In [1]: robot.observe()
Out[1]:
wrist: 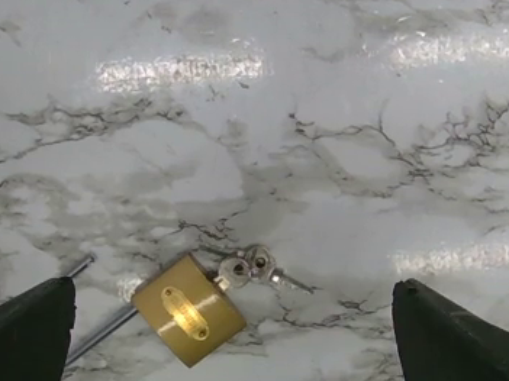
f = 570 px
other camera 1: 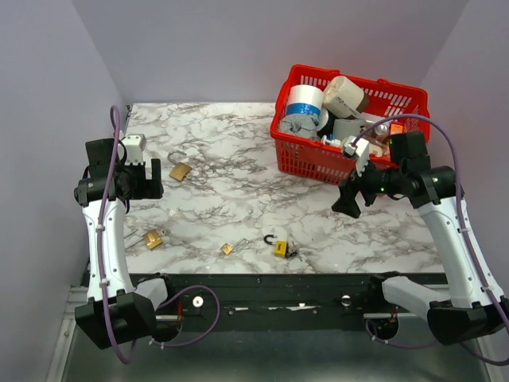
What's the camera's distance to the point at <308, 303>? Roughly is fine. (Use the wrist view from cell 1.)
~35 cm
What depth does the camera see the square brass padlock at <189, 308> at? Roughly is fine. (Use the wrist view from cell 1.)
~33 cm
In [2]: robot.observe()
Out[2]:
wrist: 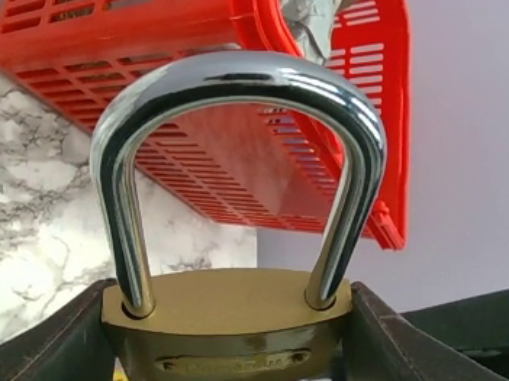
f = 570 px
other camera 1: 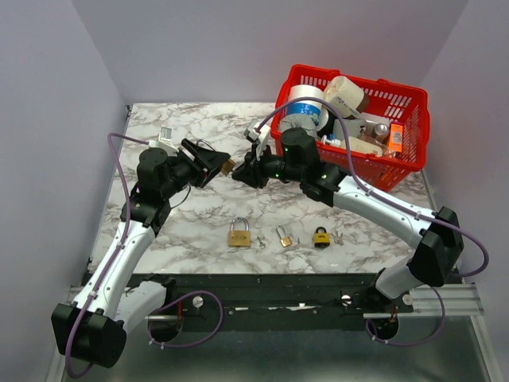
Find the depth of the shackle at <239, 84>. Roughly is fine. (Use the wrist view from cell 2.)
~8 cm
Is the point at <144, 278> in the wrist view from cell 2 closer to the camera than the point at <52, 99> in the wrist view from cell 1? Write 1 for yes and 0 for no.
1
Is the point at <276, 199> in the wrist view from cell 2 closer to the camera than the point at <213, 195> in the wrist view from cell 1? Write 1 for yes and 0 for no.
0
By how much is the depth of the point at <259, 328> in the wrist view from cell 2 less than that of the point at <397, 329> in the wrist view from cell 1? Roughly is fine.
2 cm
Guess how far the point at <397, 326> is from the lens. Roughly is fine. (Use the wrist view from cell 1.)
~14 cm
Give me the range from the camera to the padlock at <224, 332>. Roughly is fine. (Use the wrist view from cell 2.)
~12 cm
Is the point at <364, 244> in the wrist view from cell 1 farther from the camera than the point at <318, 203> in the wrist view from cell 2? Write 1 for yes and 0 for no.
0
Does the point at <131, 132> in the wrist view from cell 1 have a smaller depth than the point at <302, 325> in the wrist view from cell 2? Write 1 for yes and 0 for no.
0
